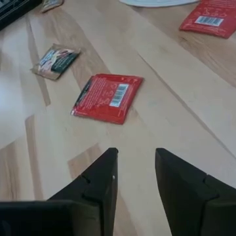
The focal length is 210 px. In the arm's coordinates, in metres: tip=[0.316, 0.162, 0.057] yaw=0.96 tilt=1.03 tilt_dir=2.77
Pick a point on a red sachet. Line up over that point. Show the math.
Red sachet: at (107, 98)
Where the gripper would land: (164, 195)
Offset right in the image ≈ -0.051 m
Offset up in the image ≈ 0.112 m
Image right, in the arm's axes = (cos(yaw), sin(yaw)) = (cos(0.96), sin(0.96)) = (0.574, 0.819)
Image up, in the arm's axes = (-sin(yaw), cos(yaw)) = (-0.819, 0.574)
Move = offset right × image right + offset up × image up = -0.051 × (0.574, 0.819) + 0.112 × (-0.819, 0.574) = (-0.121, 0.023) m
Goal = tip + move = (0.316, 0.162) + (-0.121, 0.023) = (0.195, 0.185) m
Distance to move = √((-0.121)² + 0.023²) = 0.123 m
Lined up before the move (within 0.02 m)? 0.123 ≥ 0.02, so no
